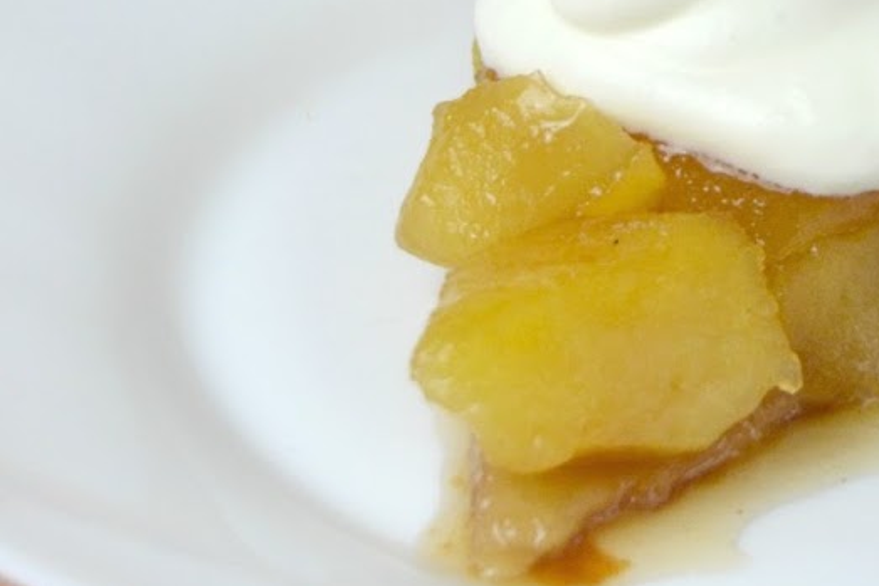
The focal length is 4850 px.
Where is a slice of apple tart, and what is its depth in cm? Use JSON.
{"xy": [794, 76], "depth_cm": 60.7}
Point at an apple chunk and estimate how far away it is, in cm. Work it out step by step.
Position in the image: (609, 341)
Endpoints: (415, 376), (775, 313)
Size in the image = √((775 − 415)² + (376 − 313)²) = 365 px
Physical size ≈ 4.4 cm
Distance = focal length × physical size / size in the image = 4850 × 4.4 / 365 = 58.5 cm
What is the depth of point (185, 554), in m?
0.557
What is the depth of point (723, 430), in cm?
59.3
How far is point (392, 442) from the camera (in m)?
0.598
